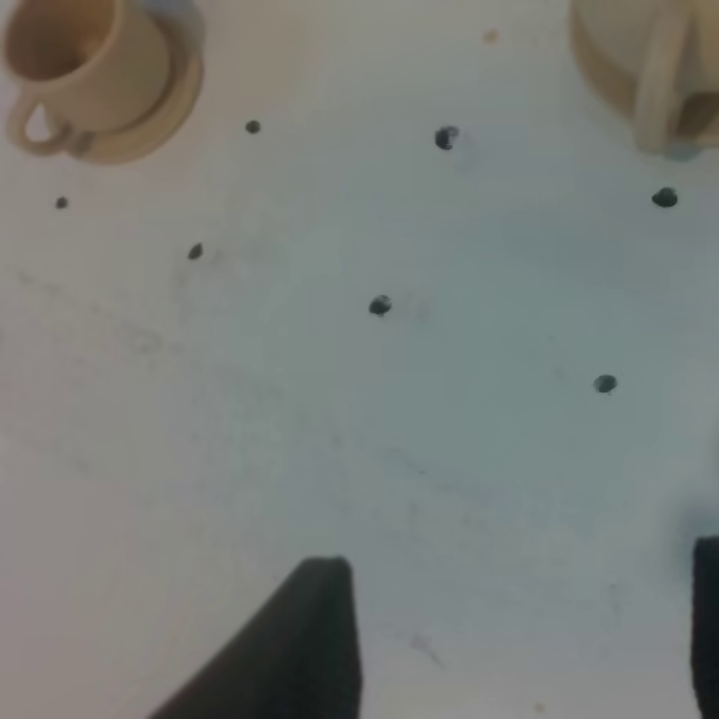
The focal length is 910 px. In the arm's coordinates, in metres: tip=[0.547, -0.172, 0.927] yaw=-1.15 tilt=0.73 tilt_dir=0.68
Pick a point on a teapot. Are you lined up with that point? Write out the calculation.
Teapot: pixel (704, 30)
Spot straight below the gripper: (599, 624)
Gap right in the image ~ 0.044 m
Gap up in the image ~ 0.171 m
Image right, in the arm's axes = (cos(yaw), sin(yaw)) = (cos(-1.15), sin(-1.15)) = (0.408, -0.913)
Image up, in the arm's axes = (-sin(yaw), cos(yaw)) = (0.913, 0.408)
Move = gap right * image right + gap up * image up = 0.044 * (0.408, -0.913) + 0.171 * (0.913, 0.408) = (0.174, 0.030) m
Target = tip + move = (0.547, -0.172) + (0.174, 0.030) = (0.721, -0.142) m
Length of the move = sqrt(0.174**2 + 0.030**2) = 0.177 m
Lined up (within 0.02 m)? 0.177 >= 0.02, so no
